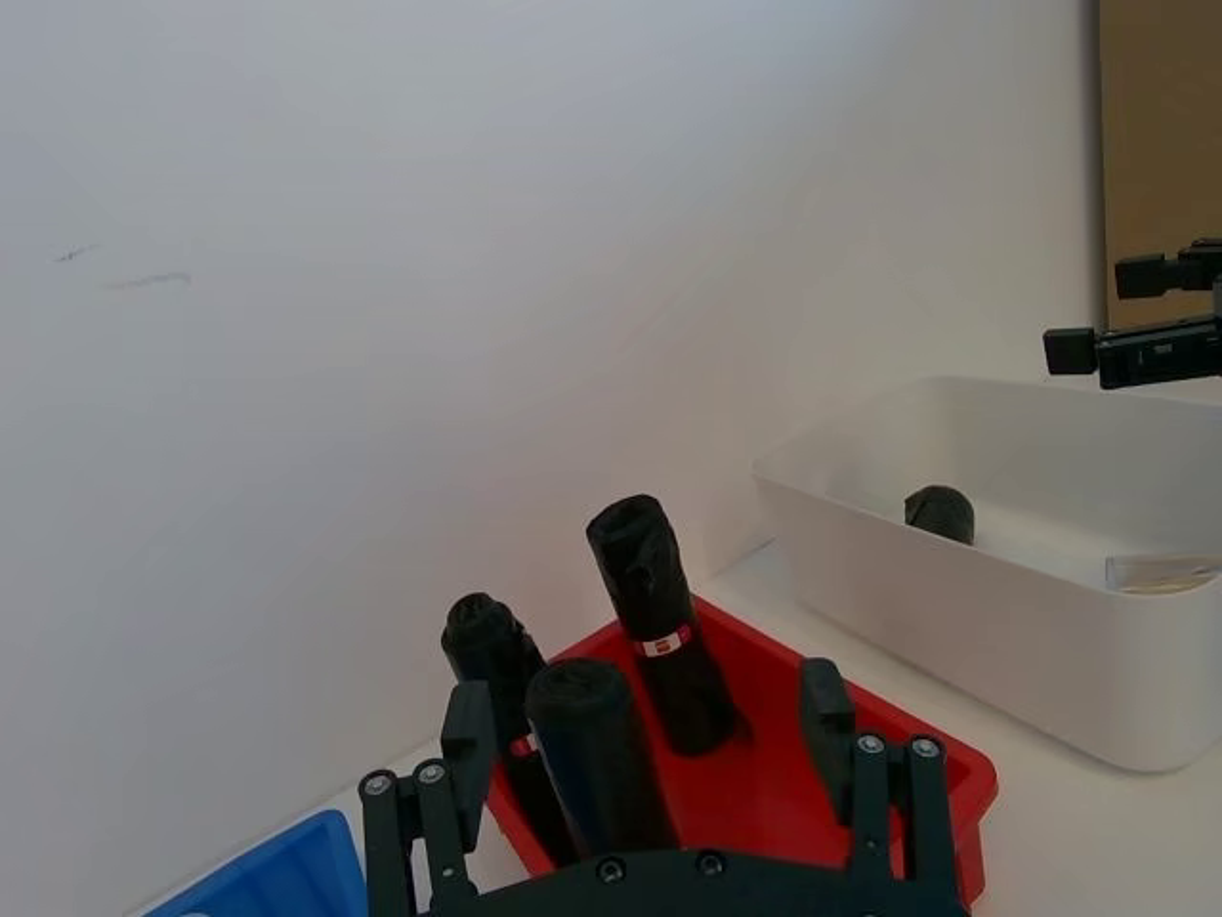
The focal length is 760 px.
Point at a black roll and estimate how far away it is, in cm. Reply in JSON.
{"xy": [631, 535], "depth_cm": 39.3}
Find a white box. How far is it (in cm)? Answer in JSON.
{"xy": [1075, 478], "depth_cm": 52.3}
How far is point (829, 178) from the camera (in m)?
0.625
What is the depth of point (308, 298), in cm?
45.0
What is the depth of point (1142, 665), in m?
0.323
